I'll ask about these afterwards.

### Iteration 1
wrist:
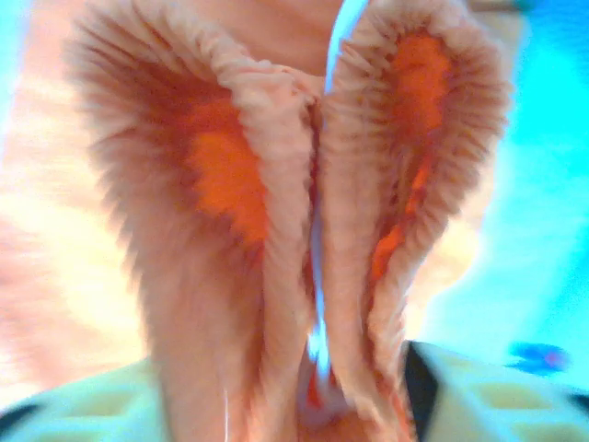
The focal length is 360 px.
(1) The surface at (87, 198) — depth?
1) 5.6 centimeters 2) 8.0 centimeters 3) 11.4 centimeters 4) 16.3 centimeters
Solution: 4) 16.3 centimeters
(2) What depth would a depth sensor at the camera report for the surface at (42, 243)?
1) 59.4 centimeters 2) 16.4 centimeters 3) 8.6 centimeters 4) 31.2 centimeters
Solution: 2) 16.4 centimeters
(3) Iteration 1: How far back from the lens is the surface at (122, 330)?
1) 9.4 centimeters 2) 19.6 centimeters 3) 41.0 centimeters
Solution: 2) 19.6 centimeters

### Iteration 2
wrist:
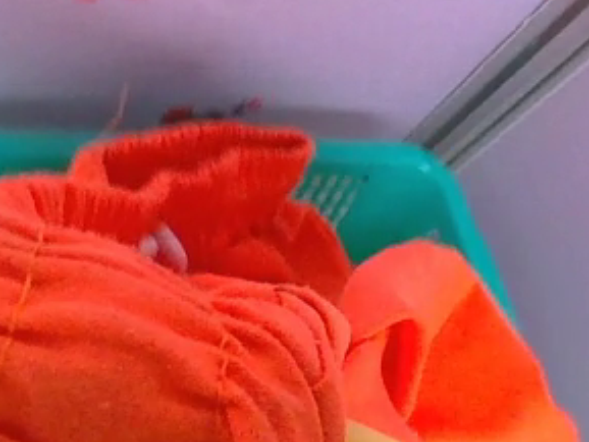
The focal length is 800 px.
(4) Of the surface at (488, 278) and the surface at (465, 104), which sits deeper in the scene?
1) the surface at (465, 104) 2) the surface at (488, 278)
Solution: 1) the surface at (465, 104)
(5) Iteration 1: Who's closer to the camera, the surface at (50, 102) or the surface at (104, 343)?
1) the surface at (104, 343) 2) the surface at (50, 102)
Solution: 2) the surface at (50, 102)

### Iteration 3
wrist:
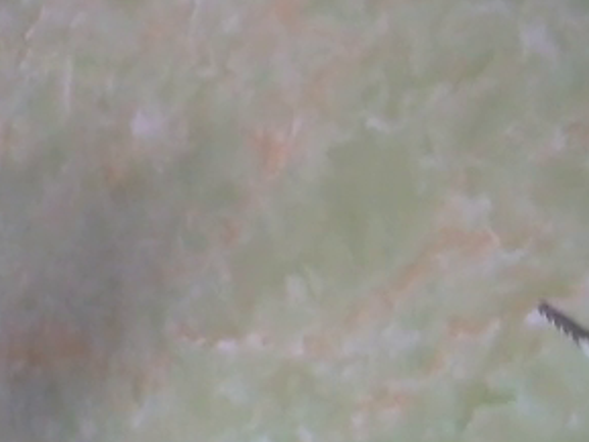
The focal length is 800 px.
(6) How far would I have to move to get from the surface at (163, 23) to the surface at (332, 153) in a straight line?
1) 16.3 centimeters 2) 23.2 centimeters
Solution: 1) 16.3 centimeters
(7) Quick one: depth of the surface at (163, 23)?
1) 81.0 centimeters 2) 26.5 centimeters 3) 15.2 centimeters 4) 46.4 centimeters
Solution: 4) 46.4 centimeters
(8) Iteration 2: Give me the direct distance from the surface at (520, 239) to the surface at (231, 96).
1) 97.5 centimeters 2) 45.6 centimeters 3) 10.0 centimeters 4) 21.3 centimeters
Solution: 4) 21.3 centimeters
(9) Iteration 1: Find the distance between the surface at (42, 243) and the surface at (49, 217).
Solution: 1.4 centimeters
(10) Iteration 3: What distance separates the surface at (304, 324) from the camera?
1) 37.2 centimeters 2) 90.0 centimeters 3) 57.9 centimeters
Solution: 1) 37.2 centimeters
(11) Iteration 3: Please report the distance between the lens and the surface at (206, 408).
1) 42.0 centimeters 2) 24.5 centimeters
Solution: 1) 42.0 centimeters
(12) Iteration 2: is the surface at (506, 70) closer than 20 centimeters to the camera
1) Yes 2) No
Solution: 2) No
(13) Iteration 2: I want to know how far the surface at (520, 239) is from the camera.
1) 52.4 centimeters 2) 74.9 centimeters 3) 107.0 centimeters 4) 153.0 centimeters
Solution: 1) 52.4 centimeters
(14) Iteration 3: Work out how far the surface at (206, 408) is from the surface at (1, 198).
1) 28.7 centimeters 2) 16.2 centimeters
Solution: 1) 28.7 centimeters
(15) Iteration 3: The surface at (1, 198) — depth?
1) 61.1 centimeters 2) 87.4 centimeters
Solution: 1) 61.1 centimeters
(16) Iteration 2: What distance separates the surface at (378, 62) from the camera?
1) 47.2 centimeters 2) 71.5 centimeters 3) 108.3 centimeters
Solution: 1) 47.2 centimeters
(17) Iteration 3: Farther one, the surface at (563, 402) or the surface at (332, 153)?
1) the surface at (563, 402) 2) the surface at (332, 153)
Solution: 2) the surface at (332, 153)
